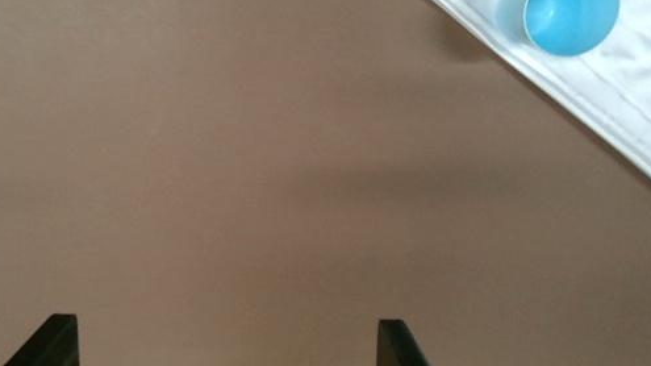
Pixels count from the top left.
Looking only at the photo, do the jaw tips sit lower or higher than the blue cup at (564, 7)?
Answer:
The jaw tips are lower in the photo.
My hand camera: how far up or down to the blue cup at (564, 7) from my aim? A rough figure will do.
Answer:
163 mm up.
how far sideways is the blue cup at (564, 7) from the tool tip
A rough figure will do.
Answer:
279 mm right to line up with the blue cup at (564, 7).
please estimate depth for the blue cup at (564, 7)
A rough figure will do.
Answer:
About 447 mm from the camera.
